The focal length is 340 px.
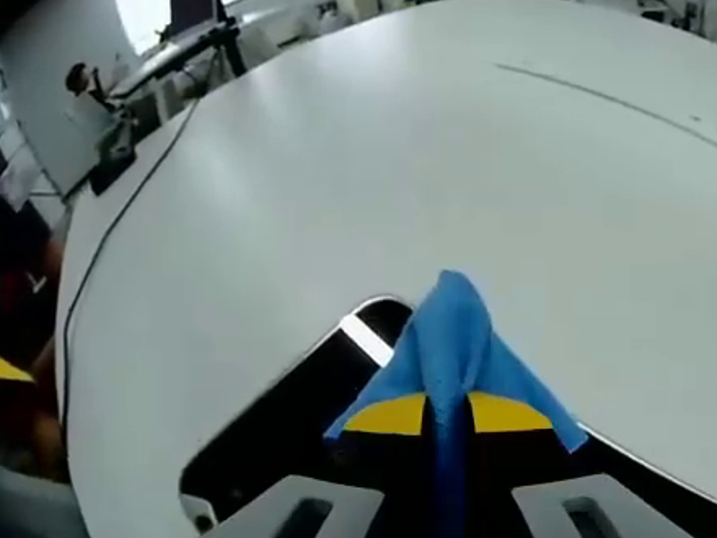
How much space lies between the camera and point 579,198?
7.02 inches

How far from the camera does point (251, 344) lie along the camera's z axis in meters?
0.18

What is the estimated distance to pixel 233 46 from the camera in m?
0.72

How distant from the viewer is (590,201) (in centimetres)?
17.4

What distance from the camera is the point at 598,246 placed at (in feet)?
0.51

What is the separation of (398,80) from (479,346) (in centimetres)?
33.8

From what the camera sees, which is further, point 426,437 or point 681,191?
point 681,191

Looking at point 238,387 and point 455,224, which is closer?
point 238,387

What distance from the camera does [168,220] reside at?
29.2 cm

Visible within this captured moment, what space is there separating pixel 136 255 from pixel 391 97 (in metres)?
0.30

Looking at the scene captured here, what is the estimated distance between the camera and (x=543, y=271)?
0.16 m

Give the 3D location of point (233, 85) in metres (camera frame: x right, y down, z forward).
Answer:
(-0.247, -0.325, 0.543)

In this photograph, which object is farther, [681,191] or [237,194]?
[237,194]

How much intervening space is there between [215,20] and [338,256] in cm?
67.0

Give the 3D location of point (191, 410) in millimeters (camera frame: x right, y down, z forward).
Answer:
(-97, 78, 166)

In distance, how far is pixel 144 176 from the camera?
0.39m

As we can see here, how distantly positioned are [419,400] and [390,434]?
0.063 feet
